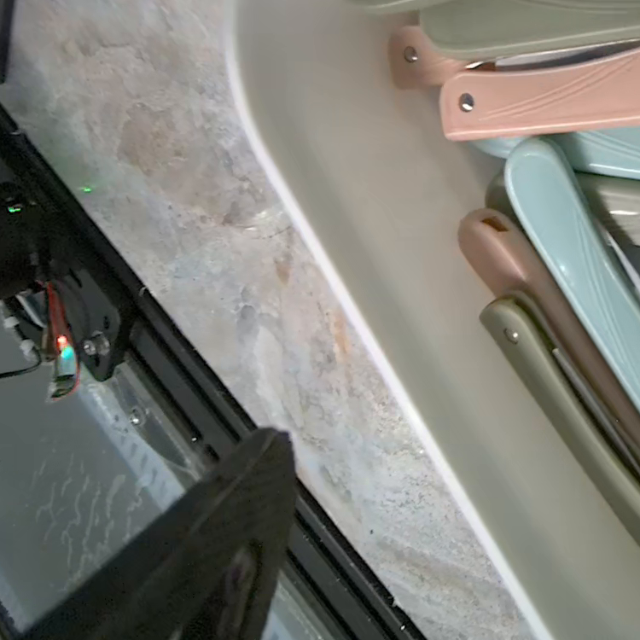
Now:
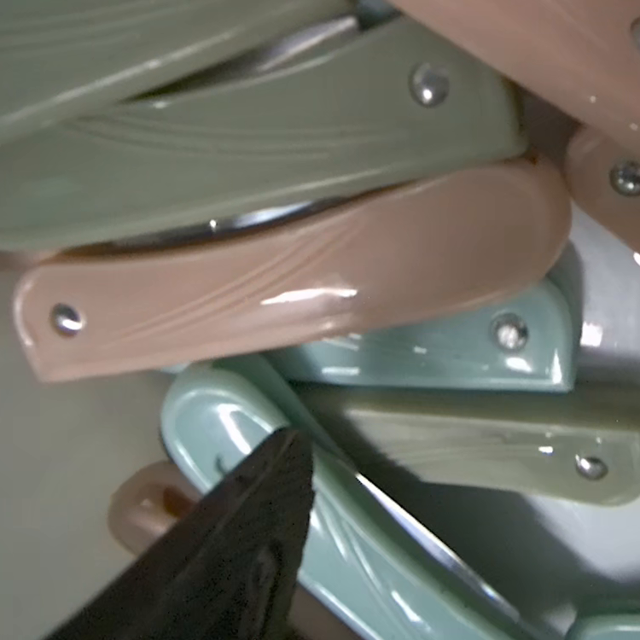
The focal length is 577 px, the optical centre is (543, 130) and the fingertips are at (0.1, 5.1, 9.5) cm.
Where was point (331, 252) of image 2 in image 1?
[617, 73]
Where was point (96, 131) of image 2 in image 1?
out of view
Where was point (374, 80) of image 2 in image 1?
out of view
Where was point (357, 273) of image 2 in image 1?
[628, 88]
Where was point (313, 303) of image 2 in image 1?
[599, 104]
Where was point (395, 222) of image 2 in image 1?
out of view
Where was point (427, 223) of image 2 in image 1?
out of view
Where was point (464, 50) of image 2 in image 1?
out of view
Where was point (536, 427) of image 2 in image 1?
out of view
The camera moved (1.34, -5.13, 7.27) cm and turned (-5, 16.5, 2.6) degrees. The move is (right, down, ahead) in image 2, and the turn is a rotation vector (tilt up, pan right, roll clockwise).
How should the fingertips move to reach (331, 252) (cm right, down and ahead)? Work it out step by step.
Match in image 1: (617, 73)
Lens distortion: small
Corrected for the turn = (617, 73) rotated by (5, -16.5, -2.6) degrees = (446, 21)
Shift in y = 21 - 252 = -231 px
Pixels from centre = 21 - 130 = -109 px
Depth = (focal length × move down - pixels from centre × move ahead) / shift = (577 × (-5.13) - (-109) × 7.27) / (-231) = (-2960.01 - (-792.43)) / (-231) = -2167.58 / (-231) = 9.4 cm
Right of the camera = (x - centre x) × depth / focal length = (331 - 543) × 9.4 / 577 = -3.5 cm
Down from the camera = (y - centre y) × depth / focal length = (252 - 130) × 9.4 / 577 = 2.0 cm
From the fingertips = (right, down, depth) - fingertips = (-3.5, 2.0, 9.4) - (0.1, 5.1, 9.5) = (-3.6, -3.1, -0.1) cm
Between the fingers? no
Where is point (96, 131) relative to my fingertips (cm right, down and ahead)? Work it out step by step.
Match in image 1: out of view, so can't triangulate
Estimated depth ≈ 8.8 cm
Right of the camera = (x - centre x) × depth / focal length = (96 - 543) × 8.8 / 577 = -6.8 cm
Down from the camera = (y - centre y) × depth / focal length = (131 - 130) × 8.8 / 577 = 0.0 cm
From the fingertips = (right, down, depth) - fingertips = (-6.8, 0.0, 8.8) - (0.1, 5.1, 9.5) = (-6.9, -5.1, -0.7) cm
Between the fingers? no
